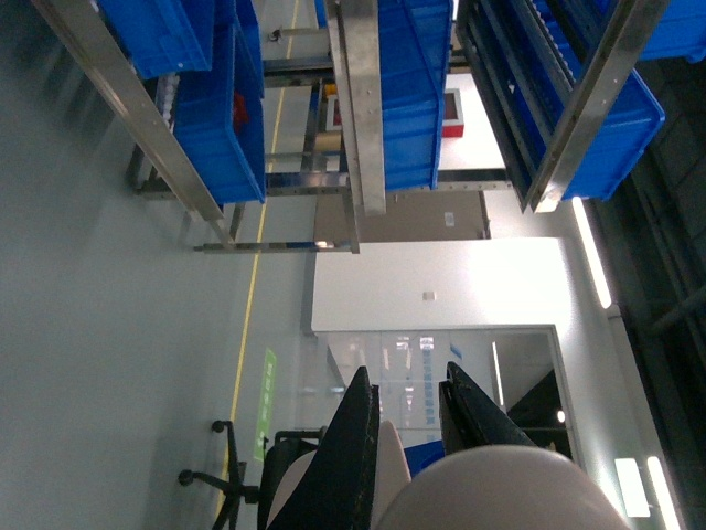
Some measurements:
Operator: Please compute the straight-line distance between point (602, 139) and point (140, 95).
(A) 0.677 metres (B) 1.186 metres (C) 0.386 metres
Robot: (B) 1.186 metres
Operator: distance camera point (500, 95)
(A) 2.383 metres (B) 1.611 metres
Robot: (B) 1.611 metres
Operator: What's the camera depth reading for point (140, 95)?
(A) 1.044 metres (B) 0.495 metres
Robot: (A) 1.044 metres
Operator: how far away is point (209, 195) from the camera in this shot
(A) 0.882 metres (B) 2.288 metres (C) 3.686 metres (D) 1.421 metres
Robot: (D) 1.421 metres
